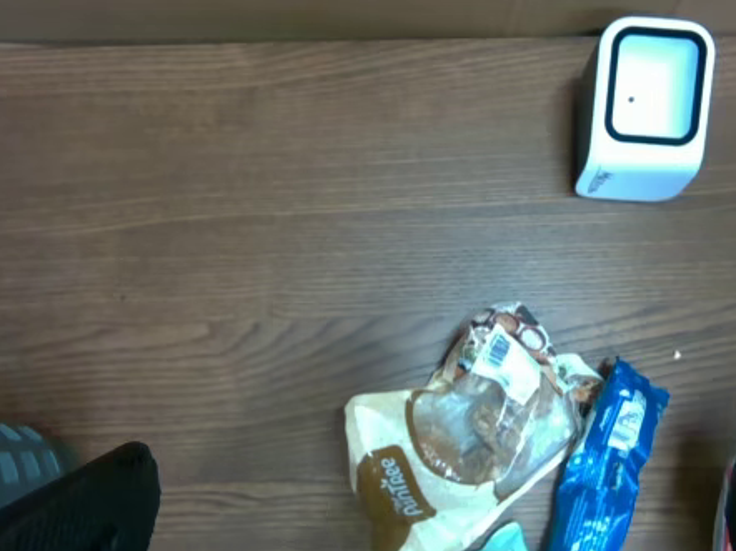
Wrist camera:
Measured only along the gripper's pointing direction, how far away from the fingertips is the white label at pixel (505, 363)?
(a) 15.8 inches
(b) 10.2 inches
(b) 10.2 inches
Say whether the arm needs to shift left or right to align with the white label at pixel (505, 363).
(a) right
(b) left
(a) right
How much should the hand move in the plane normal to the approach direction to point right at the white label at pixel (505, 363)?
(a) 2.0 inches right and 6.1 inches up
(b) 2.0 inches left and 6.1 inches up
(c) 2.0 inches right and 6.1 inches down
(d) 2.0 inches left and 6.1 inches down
(c) 2.0 inches right and 6.1 inches down
